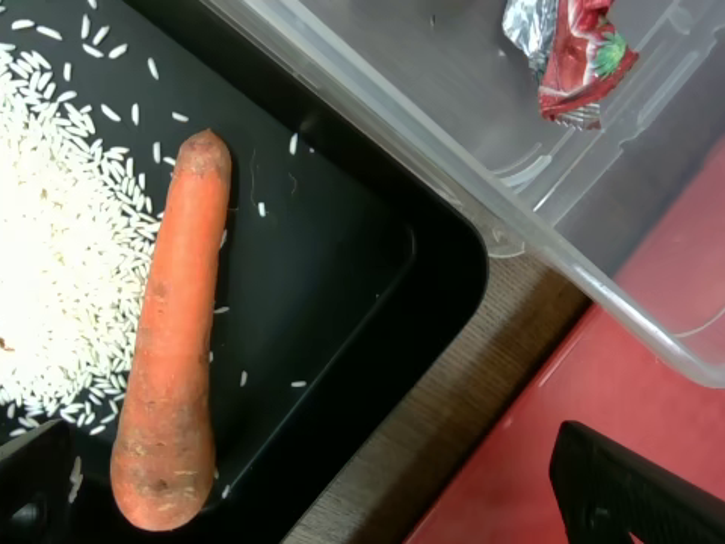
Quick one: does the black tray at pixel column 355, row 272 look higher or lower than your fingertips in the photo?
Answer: higher
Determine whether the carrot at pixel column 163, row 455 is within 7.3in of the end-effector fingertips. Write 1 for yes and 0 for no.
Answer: 1
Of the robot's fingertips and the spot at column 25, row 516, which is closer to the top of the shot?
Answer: the robot's fingertips
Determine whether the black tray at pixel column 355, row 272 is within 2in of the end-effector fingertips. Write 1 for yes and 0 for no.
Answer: 0
